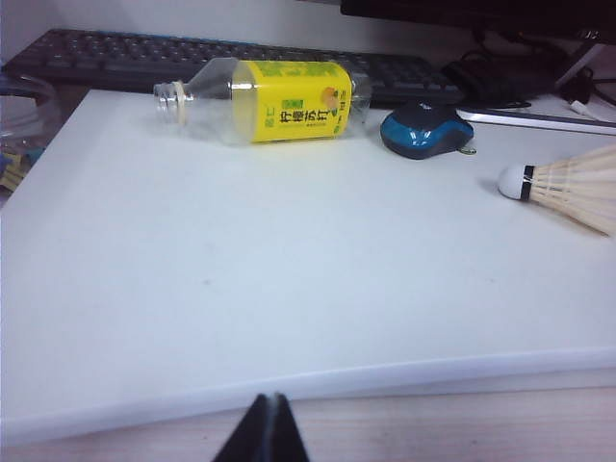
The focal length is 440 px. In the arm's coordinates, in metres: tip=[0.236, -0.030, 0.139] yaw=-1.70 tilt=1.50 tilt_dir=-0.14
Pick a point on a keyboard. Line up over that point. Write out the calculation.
Keyboard: pixel (122, 62)
Going straight down, the gripper lands: below the image
Error right in the image ≈ -0.174 m
Error up in the image ≈ 0.379 m
Image right, in the arm's axes = (cos(yaw), sin(yaw)) = (cos(-1.70), sin(-1.70)) = (-0.129, -0.992)
Image up, in the arm's axes = (-sin(yaw), cos(yaw)) = (0.992, -0.129)
Move = error right · image right + error up · image up = -0.174 · (-0.129, -0.992) + 0.379 · (0.992, -0.129) = (0.398, 0.124) m
Target = tip + move = (0.236, -0.030) + (0.398, 0.124) = (0.634, 0.094) m
Distance to move = √(0.398² + 0.124²) = 0.417 m
Lined up before moving (within 0.02 m)? 0.417 ≥ 0.02, so no
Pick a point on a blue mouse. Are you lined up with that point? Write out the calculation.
Blue mouse: pixel (420, 130)
Going straight down, the gripper lands: below the image
Error right in the image ≈ 0.100 m
Error up in the image ≈ 0.300 m
Image right, in the arm's axes = (cos(yaw), sin(yaw)) = (cos(-1.70), sin(-1.70)) = (-0.129, -0.992)
Image up, in the arm's axes = (-sin(yaw), cos(yaw)) = (0.992, -0.129)
Move = error right · image right + error up · image up = 0.100 · (-0.129, -0.992) + 0.300 · (0.992, -0.129) = (0.285, -0.138) m
Target = tip + move = (0.236, -0.030) + (0.285, -0.138) = (0.521, -0.168) m
Distance to move = √(0.285² + (-0.138)²) = 0.317 m
Lined up (within 0.02 m)? 0.317 ≥ 0.02, so no
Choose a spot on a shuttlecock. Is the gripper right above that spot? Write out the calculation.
Shuttlecock: pixel (576, 187)
Going straight down, the gripper lands: below the image
Error right in the image ≈ 0.201 m
Error up in the image ≈ 0.225 m
Image right, in the arm's axes = (cos(yaw), sin(yaw)) = (cos(-1.70), sin(-1.70)) = (-0.129, -0.992)
Image up, in the arm's axes = (-sin(yaw), cos(yaw)) = (0.992, -0.129)
Move = error right · image right + error up · image up = 0.201 · (-0.129, -0.992) + 0.225 · (0.992, -0.129) = (0.197, -0.228) m
Target = tip + move = (0.236, -0.030) + (0.197, -0.228) = (0.433, -0.258) m
Distance to move = √(0.197² + (-0.228)²) = 0.301 m
Lined up (within 0.02 m)? 0.301 ≥ 0.02, so no
